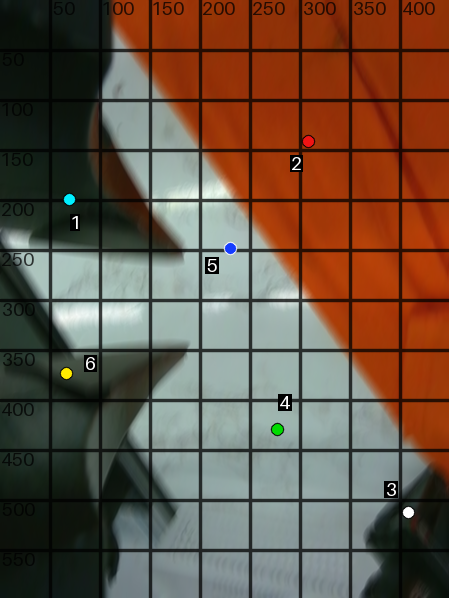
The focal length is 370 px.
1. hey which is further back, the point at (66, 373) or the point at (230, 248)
The point at (230, 248).
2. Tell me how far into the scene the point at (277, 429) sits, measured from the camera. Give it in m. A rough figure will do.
0.43 m.
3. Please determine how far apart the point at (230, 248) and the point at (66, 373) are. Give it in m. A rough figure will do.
0.22 m.
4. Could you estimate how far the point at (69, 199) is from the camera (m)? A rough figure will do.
0.07 m.
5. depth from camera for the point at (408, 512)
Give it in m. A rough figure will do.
0.34 m.
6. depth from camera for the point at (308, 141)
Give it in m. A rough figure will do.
0.23 m.
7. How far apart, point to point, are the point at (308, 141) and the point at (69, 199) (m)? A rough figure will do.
0.21 m.
